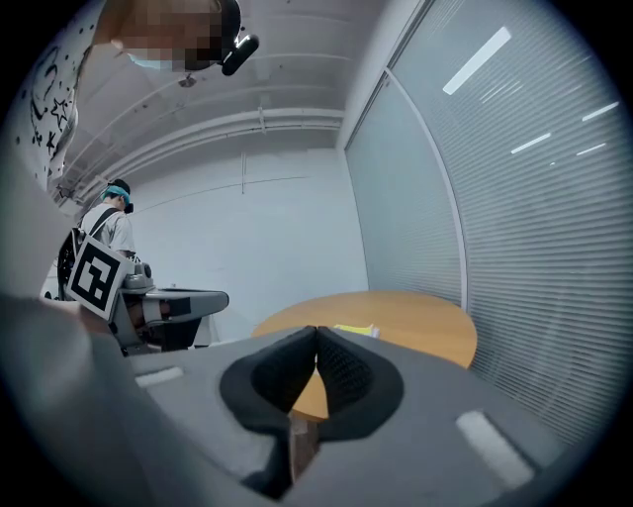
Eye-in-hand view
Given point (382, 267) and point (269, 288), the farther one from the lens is point (269, 288).
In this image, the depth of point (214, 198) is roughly 1.73m.
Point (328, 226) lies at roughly 1.88m from the camera.
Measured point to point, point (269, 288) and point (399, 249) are 1.44m apart.
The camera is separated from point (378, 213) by 1.31m.
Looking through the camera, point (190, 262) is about 1.59m away.
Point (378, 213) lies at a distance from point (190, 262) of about 2.29m.
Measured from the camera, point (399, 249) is 1.09m away.
